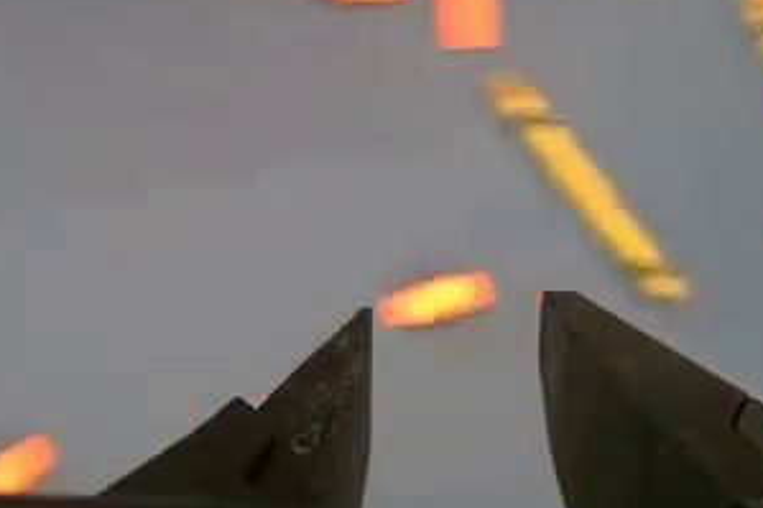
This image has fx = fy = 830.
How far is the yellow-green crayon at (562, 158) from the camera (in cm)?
27.2
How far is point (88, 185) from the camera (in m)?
0.233
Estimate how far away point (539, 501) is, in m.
0.228
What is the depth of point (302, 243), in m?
0.242
